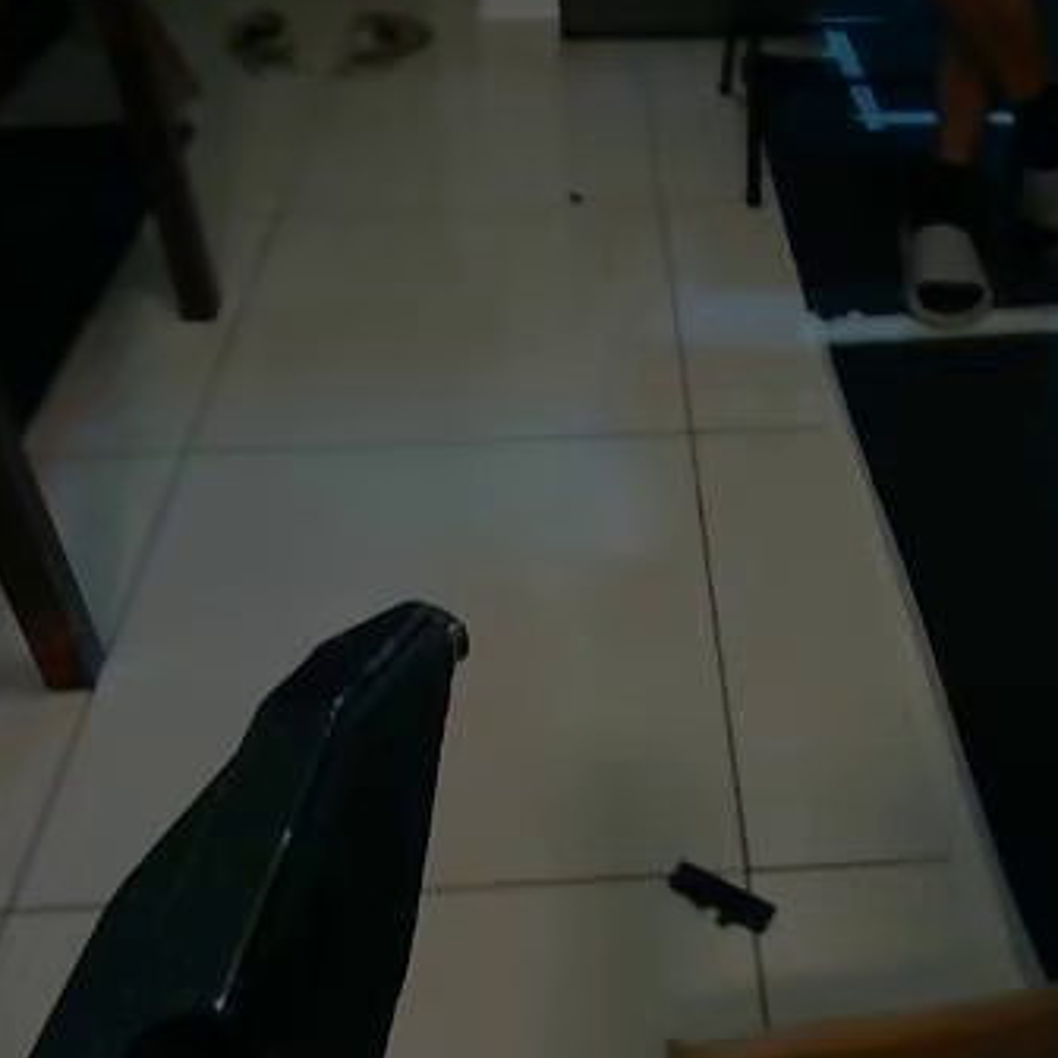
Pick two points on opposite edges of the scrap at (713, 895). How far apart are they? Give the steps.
Actual size ≈ 7.9 cm
Opposite edges: (669, 872), (769, 925)
Size in pixels = sqrt((769 - 669)^2 + (925 - 872)^2) = 113 px
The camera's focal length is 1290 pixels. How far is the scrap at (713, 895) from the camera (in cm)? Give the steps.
Depth = focal length * actual size / size in pixels = 1290 * 7.9 / 113 = 90.2 cm
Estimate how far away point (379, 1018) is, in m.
0.093
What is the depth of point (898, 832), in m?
0.944
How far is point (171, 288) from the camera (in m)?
1.484
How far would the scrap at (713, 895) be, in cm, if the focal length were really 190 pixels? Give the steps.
Depth = focal length * actual size / size in pixels = 190 * 7.9 / 113 = 13.3 cm
